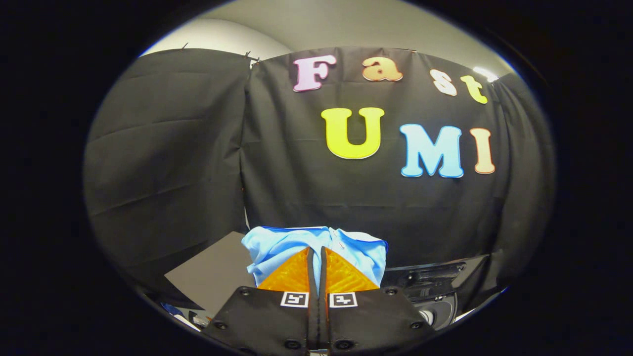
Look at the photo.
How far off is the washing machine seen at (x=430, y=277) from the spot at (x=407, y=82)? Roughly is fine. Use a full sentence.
In the real scene, the spot at (x=407, y=82) and the washing machine seen at (x=430, y=277) are separated by 39 inches, point to point.
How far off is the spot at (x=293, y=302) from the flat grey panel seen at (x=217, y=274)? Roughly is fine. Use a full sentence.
In the real scene, the flat grey panel seen at (x=217, y=274) and the spot at (x=293, y=302) are separated by 13 inches, point to point.
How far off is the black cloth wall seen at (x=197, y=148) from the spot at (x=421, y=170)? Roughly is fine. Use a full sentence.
In the real scene, the spot at (x=421, y=170) and the black cloth wall seen at (x=197, y=148) are separated by 43 inches, point to point.
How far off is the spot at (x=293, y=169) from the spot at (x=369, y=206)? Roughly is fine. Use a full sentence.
In the real scene, the spot at (x=369, y=206) and the spot at (x=293, y=169) are separated by 18 inches, point to point.
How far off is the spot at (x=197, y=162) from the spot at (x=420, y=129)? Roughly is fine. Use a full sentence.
In the real scene, the spot at (x=420, y=129) and the spot at (x=197, y=162) are separated by 43 inches, point to point.
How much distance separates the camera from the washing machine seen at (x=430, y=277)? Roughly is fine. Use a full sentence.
The range from the camera to the washing machine seen at (x=430, y=277) is 10 inches.
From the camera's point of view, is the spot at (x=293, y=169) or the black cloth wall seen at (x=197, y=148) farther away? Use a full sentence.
Of the black cloth wall seen at (x=197, y=148) and the spot at (x=293, y=169), the one farther from the camera is the spot at (x=293, y=169).
